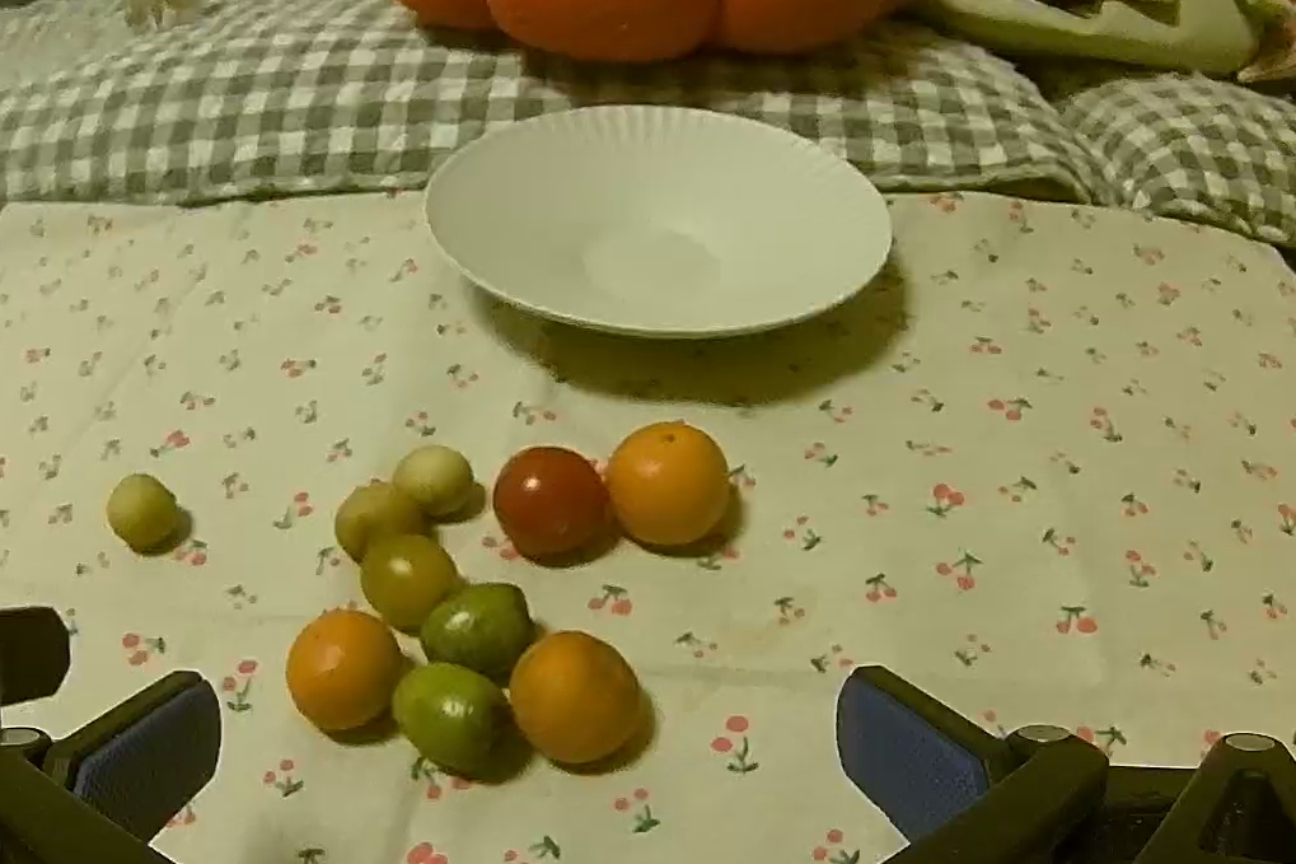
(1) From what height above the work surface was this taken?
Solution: 22.5 centimeters
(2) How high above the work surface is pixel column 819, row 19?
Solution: 8.9 centimeters
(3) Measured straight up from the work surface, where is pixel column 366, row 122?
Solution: 4.0 centimeters
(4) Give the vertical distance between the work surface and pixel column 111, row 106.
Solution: 6.1 centimeters
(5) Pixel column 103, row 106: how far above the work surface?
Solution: 6.2 centimeters
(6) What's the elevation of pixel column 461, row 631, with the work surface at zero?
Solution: 1.8 centimeters
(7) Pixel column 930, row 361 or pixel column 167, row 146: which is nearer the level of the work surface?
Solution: pixel column 930, row 361
